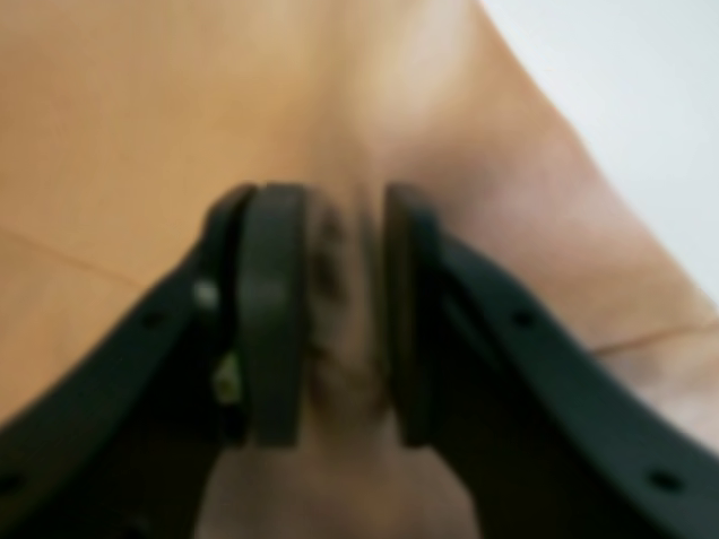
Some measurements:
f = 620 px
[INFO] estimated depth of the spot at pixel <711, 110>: 0.12 meters
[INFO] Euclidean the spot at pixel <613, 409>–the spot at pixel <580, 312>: 0.04 meters
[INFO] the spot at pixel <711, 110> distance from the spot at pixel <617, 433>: 0.08 meters
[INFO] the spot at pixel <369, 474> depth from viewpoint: 0.10 meters
